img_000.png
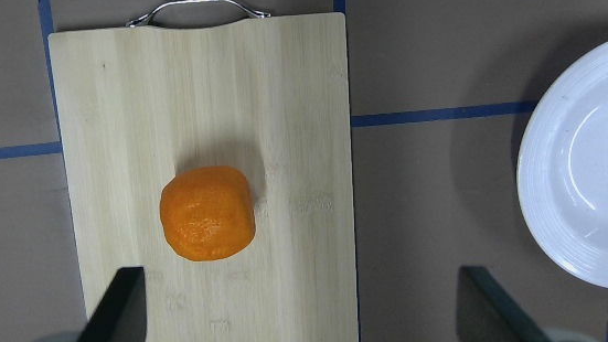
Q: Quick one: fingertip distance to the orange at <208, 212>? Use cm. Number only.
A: 21.7
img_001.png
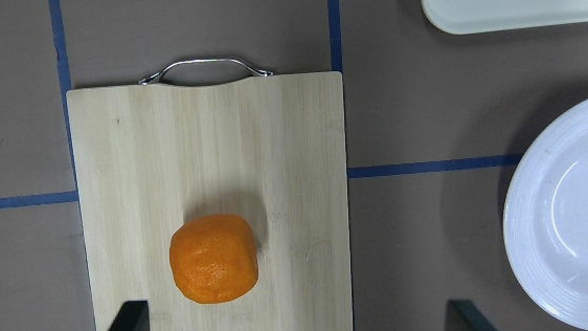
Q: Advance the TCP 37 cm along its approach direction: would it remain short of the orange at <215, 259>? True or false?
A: False.
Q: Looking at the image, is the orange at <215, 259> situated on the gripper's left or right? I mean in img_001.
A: left
